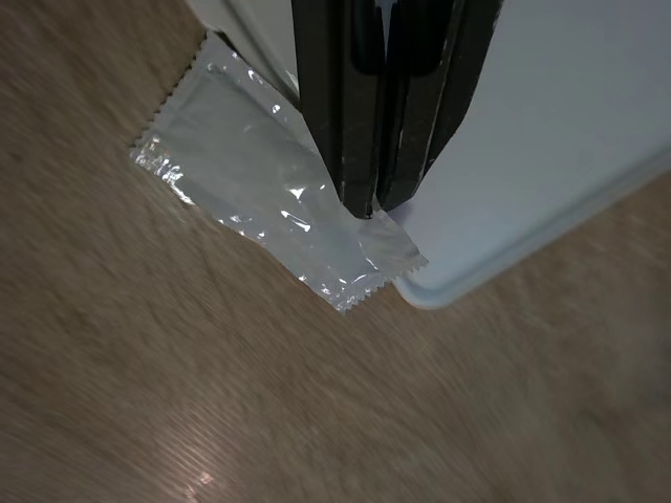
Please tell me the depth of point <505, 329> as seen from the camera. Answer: 6.5 inches
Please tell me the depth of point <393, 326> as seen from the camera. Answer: 5.9 inches
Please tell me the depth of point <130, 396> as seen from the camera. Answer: 5.9 inches
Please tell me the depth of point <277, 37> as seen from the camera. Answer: 3.8 inches
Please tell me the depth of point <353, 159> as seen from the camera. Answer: 3.2 inches
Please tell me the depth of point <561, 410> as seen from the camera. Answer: 7.9 inches
